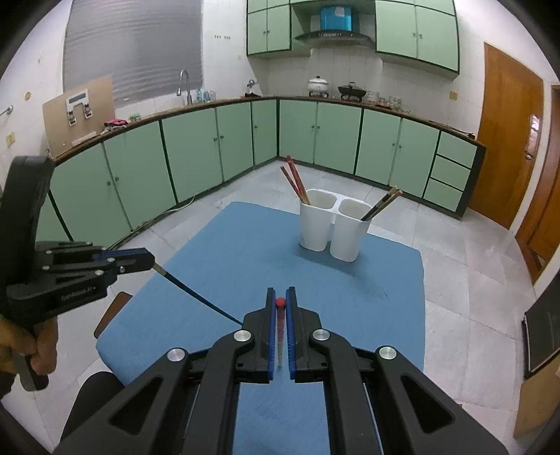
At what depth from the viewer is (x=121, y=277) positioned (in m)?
1.025

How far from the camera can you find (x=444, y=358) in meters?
0.662

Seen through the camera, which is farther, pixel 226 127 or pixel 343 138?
pixel 343 138

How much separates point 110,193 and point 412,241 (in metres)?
2.083

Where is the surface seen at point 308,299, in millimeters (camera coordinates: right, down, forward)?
(53, 117, 399)

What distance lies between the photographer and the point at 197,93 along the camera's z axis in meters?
1.718

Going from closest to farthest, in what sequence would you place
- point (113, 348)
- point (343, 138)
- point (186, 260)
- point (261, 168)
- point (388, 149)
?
point (113, 348) → point (186, 260) → point (388, 149) → point (343, 138) → point (261, 168)

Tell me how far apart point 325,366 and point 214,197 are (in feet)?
6.007

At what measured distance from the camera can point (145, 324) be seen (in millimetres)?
333

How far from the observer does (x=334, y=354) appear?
6.4 cm

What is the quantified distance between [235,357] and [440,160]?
2.091 meters

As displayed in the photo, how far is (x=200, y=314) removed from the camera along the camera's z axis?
14.37 inches

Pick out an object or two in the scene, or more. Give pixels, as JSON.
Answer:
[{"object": "black chopstick", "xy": [196, 298]}]

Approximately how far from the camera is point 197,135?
1.448 m

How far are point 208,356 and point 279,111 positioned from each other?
2.494 metres

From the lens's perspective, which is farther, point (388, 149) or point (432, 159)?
point (388, 149)

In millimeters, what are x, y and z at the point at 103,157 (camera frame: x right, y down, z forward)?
(-1084, -494, 910)

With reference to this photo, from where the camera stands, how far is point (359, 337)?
32.9cm
